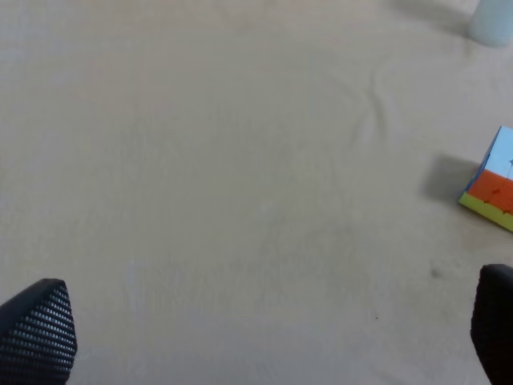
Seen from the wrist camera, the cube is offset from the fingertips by 7 inches to the right.
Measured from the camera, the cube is 16 inches away.
